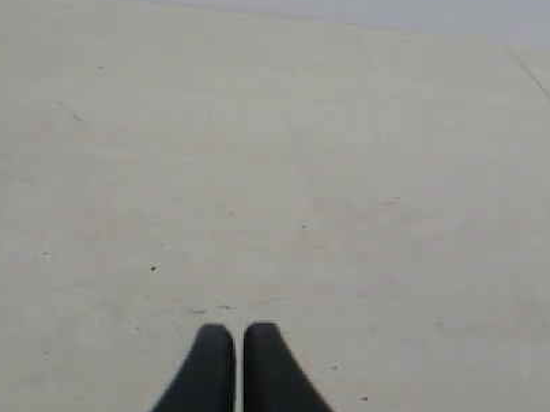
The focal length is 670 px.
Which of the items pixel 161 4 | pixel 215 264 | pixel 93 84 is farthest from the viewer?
pixel 161 4

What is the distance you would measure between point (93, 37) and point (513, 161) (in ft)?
1.180

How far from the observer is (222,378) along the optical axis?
9.6cm

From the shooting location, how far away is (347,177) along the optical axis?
47.0 cm

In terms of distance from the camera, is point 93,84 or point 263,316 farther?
point 93,84

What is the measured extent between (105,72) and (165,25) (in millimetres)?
113

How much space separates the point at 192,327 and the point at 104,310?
46 mm

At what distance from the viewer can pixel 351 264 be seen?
39.8 cm

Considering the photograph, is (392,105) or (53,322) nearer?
(53,322)

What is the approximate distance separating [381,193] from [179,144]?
0.144 meters

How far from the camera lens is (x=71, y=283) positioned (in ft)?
1.139

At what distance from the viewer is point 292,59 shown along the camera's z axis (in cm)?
60.4

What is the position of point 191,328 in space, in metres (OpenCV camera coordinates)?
(-0.042, 0.062, 0.339)

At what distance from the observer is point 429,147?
521mm

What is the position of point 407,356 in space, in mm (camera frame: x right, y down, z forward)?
(68, 77, 351)

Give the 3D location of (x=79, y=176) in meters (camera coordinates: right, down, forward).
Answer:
(-0.123, -0.019, 0.418)

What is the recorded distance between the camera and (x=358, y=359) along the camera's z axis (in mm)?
343

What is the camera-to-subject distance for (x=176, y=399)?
90 millimetres

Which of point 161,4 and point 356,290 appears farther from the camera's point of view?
point 161,4

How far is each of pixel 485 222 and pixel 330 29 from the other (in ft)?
0.980

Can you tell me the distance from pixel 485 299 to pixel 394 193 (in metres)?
0.100

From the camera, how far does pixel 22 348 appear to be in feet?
1.020

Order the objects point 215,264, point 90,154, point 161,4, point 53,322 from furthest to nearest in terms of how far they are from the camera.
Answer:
1. point 161,4
2. point 90,154
3. point 215,264
4. point 53,322
